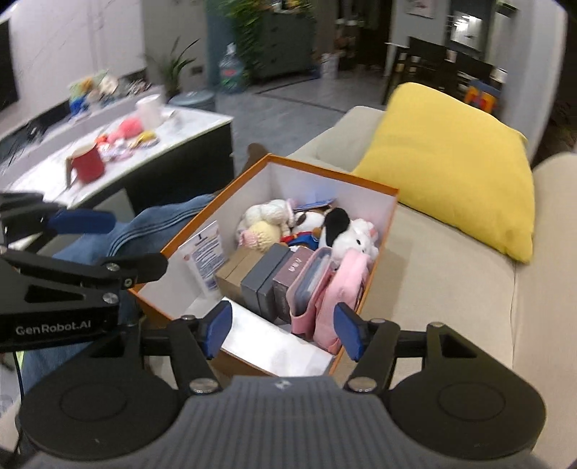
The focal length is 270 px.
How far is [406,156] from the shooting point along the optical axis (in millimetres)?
499

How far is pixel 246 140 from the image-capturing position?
68.80 inches

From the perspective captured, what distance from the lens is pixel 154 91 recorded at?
78.01 inches

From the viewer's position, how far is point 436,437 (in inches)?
1.41

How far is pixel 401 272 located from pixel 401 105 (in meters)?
0.404

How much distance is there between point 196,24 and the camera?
2.205 meters

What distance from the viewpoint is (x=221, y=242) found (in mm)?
357

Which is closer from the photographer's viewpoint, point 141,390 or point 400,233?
point 141,390

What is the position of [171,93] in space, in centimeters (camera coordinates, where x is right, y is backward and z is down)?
(-132.1, -240.6, -166.8)

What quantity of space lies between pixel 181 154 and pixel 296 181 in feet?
1.969

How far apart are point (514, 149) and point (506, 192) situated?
0.120 meters

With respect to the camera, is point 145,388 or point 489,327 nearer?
point 145,388

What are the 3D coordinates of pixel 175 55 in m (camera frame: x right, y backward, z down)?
(-1.318, -2.293, -2.152)

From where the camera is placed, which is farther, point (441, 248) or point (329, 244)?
point (441, 248)

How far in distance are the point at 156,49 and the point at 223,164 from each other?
2.390m

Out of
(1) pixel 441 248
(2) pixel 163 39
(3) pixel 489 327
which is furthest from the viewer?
(2) pixel 163 39

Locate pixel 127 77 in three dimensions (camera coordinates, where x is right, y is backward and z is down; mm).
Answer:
(-1724, -2029, -1767)

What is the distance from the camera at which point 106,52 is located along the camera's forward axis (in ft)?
5.512

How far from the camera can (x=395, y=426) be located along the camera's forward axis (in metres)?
0.040

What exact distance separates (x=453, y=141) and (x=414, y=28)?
164.80 inches

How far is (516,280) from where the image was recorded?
38.7cm

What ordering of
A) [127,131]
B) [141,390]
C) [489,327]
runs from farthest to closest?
[127,131]
[489,327]
[141,390]

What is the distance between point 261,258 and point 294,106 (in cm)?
251.8
